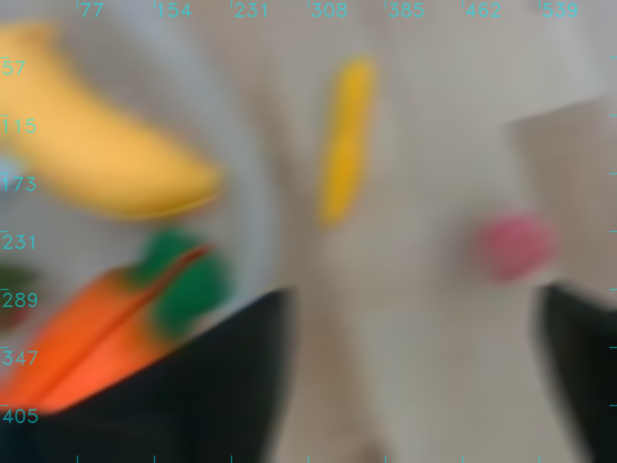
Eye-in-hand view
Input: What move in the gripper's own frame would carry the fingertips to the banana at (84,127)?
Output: left: 103 mm, up: 26 mm, forward: 73 mm
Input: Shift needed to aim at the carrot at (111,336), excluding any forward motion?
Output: left: 87 mm, down: 32 mm
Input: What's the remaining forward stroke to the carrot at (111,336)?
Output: 39 mm
